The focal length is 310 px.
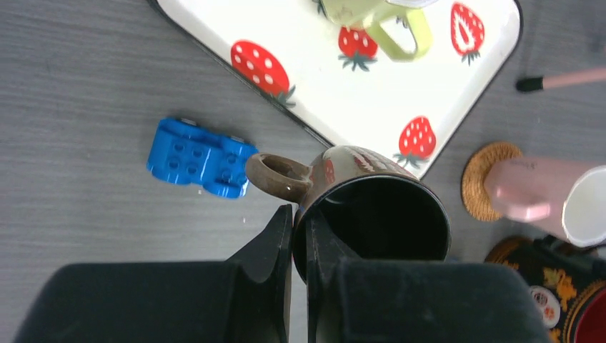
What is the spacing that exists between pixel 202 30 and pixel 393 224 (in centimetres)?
24.3

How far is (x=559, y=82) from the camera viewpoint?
1.172 ft

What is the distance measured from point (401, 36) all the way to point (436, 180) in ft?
0.589

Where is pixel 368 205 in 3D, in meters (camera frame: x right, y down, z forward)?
(0.040, 0.020, 0.188)

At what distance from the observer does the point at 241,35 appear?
29.4cm

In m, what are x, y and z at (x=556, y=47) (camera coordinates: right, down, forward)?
(0.331, -0.163, 0.399)

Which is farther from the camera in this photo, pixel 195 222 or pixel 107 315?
pixel 195 222

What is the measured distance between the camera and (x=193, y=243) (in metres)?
0.326

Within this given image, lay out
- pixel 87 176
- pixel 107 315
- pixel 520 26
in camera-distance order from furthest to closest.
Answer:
pixel 520 26
pixel 87 176
pixel 107 315

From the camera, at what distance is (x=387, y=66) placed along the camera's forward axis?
1.114ft

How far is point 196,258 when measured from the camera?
1.082 ft

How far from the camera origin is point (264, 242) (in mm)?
93

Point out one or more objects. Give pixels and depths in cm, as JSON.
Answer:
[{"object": "small dark mug", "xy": [379, 221], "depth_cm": 17.6}, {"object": "blue toy car", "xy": [201, 157], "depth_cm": 27.3}, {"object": "strawberry tray", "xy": [371, 93], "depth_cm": 34.1}]

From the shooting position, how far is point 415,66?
34.8 cm

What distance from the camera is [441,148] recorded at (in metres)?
0.363

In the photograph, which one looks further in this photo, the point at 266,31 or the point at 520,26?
the point at 520,26

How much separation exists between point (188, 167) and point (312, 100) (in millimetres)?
143

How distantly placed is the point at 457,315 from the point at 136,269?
0.110 ft
